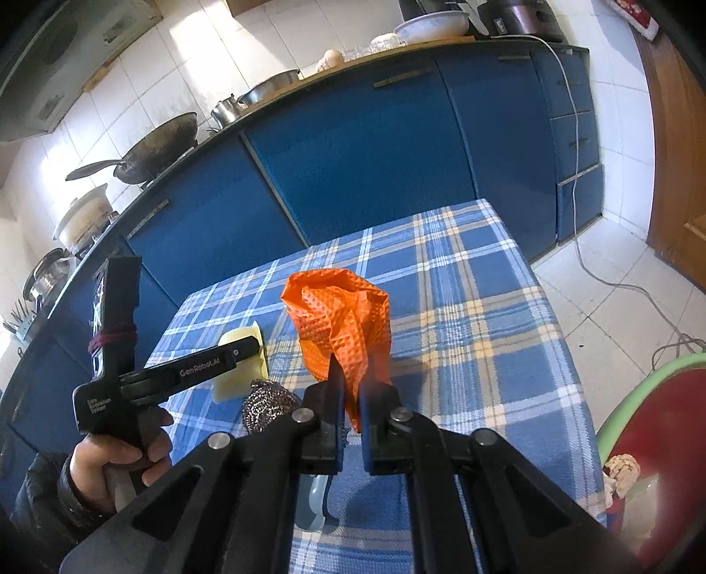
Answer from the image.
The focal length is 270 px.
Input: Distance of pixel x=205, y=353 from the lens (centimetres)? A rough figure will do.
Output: Roughly 16 centimetres.
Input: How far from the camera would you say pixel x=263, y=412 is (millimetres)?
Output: About 155 millimetres.
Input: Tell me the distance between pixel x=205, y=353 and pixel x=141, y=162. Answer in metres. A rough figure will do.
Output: Approximately 0.72 metres.
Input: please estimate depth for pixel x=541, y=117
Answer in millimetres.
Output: Estimated at 535 millimetres.
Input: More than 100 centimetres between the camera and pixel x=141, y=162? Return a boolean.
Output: false
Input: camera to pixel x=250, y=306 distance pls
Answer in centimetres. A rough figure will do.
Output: About 34 centimetres.
